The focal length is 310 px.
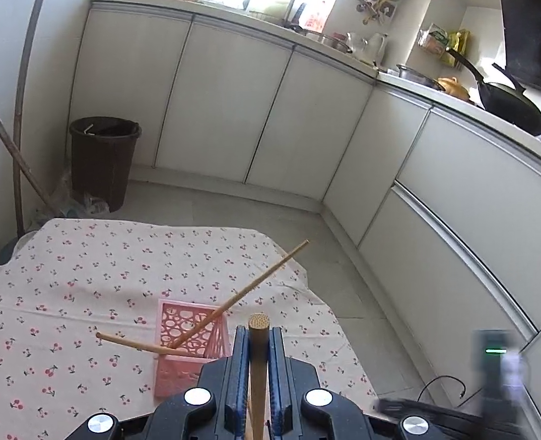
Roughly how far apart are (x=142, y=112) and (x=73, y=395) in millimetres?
1068

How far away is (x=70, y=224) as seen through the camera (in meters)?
0.510

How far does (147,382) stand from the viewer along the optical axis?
0.318m

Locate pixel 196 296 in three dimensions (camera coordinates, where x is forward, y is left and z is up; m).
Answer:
(0.466, 0.115, -0.117)

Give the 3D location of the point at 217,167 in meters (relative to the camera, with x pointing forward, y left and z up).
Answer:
(1.311, 0.223, 0.230)

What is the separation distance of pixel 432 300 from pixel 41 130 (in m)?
1.330

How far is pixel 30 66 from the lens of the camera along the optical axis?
0.561 metres

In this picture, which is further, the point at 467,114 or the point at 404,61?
the point at 404,61

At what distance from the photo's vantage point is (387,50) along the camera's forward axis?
5.150ft

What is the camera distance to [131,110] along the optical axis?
3.508ft

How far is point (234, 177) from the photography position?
4.463 ft

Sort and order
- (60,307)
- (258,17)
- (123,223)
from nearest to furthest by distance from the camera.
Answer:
(60,307), (123,223), (258,17)

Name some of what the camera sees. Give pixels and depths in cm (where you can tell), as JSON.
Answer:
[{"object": "cherry-print tablecloth", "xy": [59, 315], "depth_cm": 34.2}, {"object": "dark bin", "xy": [103, 162], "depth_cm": 88.1}, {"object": "pink perforated holder", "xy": [191, 346]}, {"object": "wooden chopstick", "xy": [259, 386], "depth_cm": 11.3}]

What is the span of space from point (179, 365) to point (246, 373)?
8.47 inches

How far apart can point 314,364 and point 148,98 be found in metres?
1.075

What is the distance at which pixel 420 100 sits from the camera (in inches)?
38.90

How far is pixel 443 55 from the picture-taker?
135.1cm

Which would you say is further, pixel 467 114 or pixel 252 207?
pixel 252 207
